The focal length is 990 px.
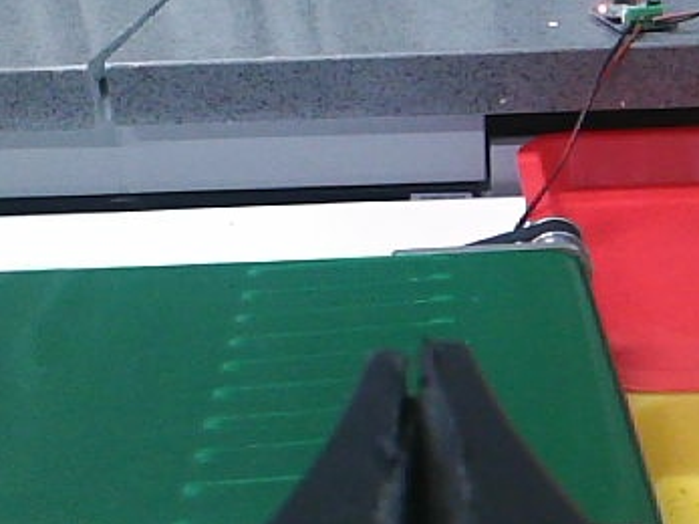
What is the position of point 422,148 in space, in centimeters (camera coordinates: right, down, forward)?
(4.4, -6.9, 59.8)

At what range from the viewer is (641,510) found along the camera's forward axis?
0.894ft

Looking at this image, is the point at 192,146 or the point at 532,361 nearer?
the point at 532,361

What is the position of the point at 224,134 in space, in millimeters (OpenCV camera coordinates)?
(-75, -77, 600)

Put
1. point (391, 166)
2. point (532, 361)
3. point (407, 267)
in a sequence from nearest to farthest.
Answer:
point (532, 361), point (407, 267), point (391, 166)

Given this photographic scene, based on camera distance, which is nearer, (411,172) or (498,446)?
(498,446)

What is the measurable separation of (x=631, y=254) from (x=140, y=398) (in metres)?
0.290

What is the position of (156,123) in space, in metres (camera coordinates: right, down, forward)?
(-0.113, -0.081, 0.584)

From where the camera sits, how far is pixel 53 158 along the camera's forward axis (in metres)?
0.619

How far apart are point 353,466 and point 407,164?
524 mm

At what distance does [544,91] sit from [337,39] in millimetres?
129

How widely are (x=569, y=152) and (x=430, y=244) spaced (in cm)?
10.2

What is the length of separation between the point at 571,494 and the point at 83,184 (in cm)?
43.1

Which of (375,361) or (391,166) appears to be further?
(391,166)

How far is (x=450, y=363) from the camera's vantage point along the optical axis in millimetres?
108

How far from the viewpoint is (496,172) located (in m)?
0.602

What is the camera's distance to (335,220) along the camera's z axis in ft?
1.939

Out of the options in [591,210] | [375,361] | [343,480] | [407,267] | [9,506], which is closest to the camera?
[343,480]

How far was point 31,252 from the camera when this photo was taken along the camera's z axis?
23.11 inches

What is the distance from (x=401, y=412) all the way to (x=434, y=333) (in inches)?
10.11

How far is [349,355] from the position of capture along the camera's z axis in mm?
345

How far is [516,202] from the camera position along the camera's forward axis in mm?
591

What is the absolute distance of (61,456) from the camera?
314mm
